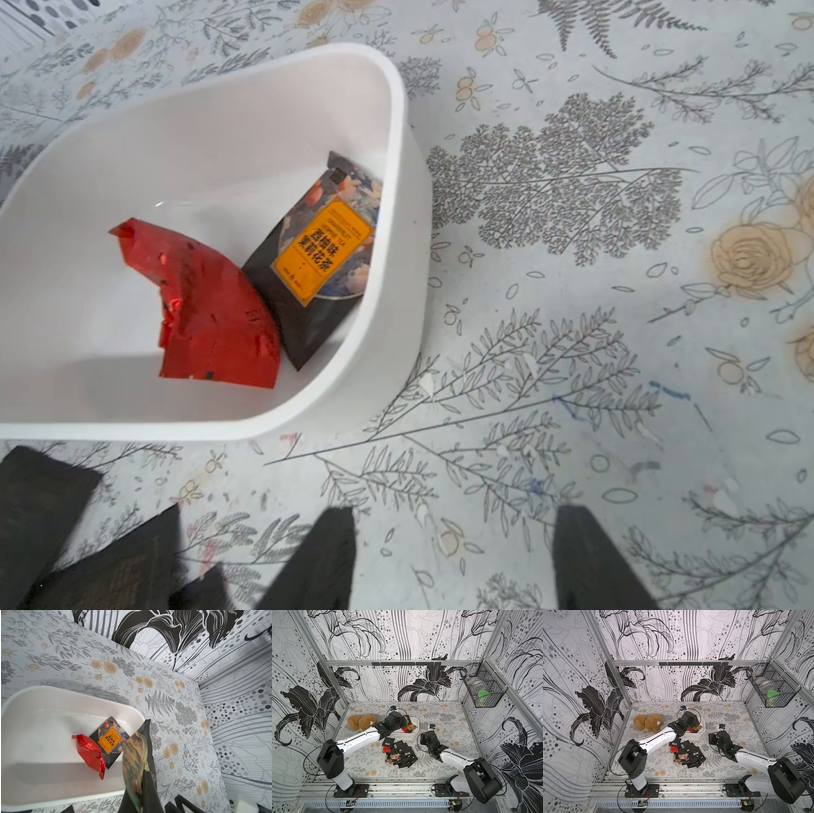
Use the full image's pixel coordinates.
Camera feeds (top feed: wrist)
Figure out whether the orange label at column 318, row 256 lies left or right of the hand.
Answer:
Left
how far ahead of the gripper tips is the orange label at column 318, row 256 along its axis
A rough figure will do.
Answer:
~154 millimeters
